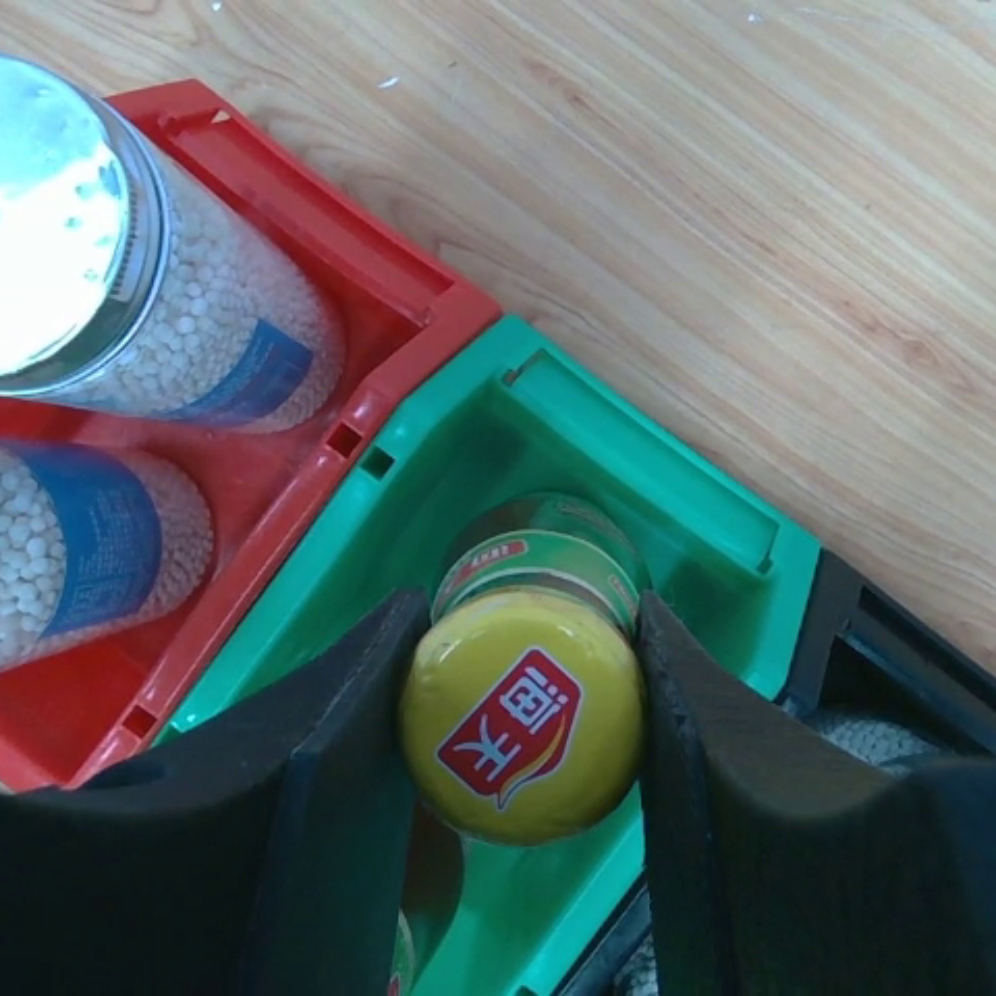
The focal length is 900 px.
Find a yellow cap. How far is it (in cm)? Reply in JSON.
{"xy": [523, 683], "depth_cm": 10.8}
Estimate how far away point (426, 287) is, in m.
0.269
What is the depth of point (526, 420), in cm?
26.7
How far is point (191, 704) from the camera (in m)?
0.221
